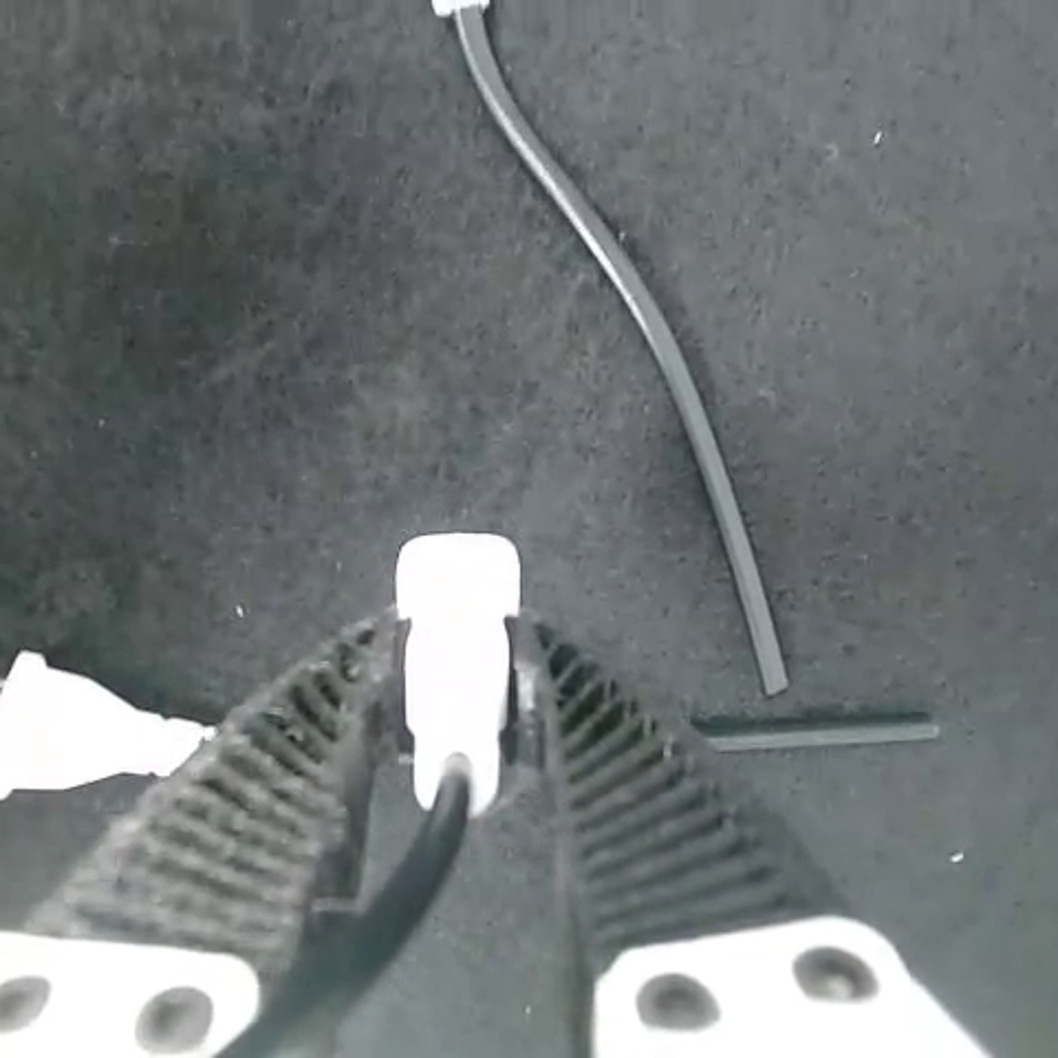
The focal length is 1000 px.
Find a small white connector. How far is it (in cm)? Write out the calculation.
Position in the image: (60, 732)
Edge pixels: (29, 788), (77, 675)
Size in pixels = √((77 − 29)² + (788 − 675)²) = 123 px
True size ≈ 2.1 cm
Depth = focal length × true size ÷ size in pixels = 1000 × 2.1 ÷ 123 = 17.1 cm
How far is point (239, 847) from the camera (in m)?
0.087
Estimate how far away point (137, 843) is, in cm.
8.7
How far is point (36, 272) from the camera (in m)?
0.171
